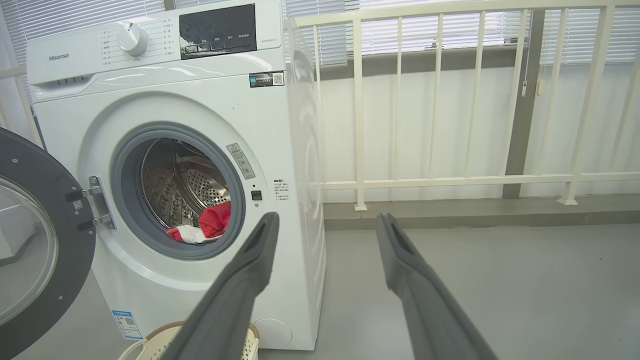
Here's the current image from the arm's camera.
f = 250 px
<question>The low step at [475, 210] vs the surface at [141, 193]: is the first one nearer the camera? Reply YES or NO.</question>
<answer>NO</answer>
